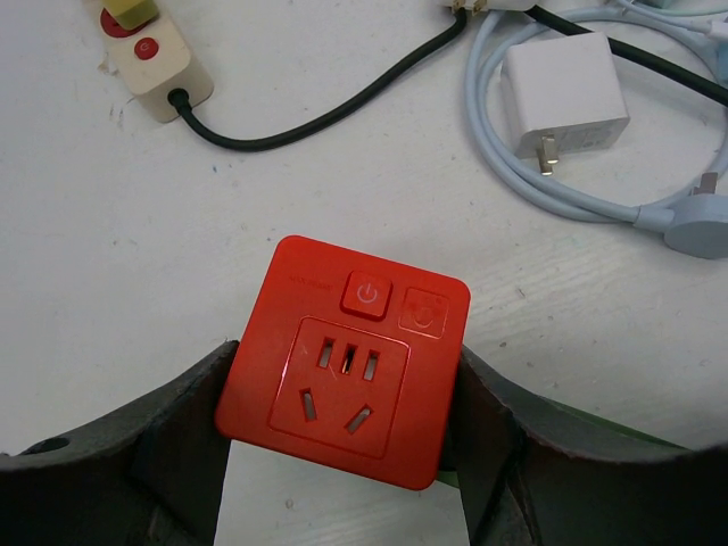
Along the image's horizontal, which way should someone push the red square plug adapter at (342, 375) to move it toward the white charger at (560, 84), right or left? right
After a horizontal flip of the image, would the red square plug adapter at (342, 375) sit on the left side of the white charger at (560, 84)? no
Is the claim 'the red square plug adapter at (342, 375) is nearer the camera than the white charger at (560, 84)' true? yes
Advising a photographer using on-camera flash on two matching objects: which risks being underexposed, the white charger at (560, 84) or the red square plug adapter at (342, 375)? the white charger
